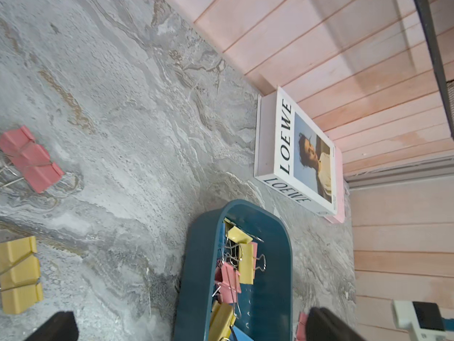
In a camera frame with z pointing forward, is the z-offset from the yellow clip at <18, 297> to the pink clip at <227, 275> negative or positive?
positive
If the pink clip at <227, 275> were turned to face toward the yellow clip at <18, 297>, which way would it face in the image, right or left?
left
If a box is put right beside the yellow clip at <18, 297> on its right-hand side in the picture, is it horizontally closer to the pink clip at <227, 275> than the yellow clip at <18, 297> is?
yes
